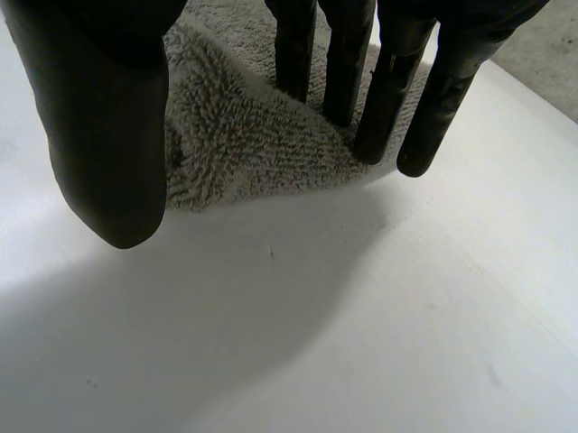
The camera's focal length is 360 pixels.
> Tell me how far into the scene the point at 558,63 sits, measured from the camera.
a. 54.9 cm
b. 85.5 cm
a
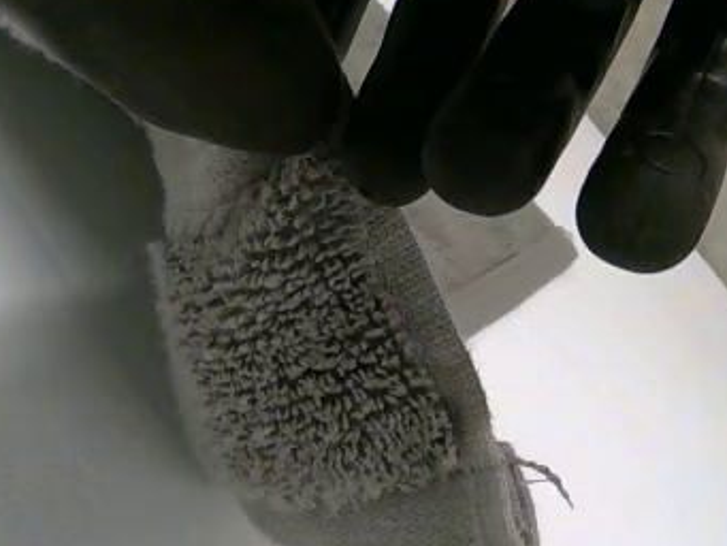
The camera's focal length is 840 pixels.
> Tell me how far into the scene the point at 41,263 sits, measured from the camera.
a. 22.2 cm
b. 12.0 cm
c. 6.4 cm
a
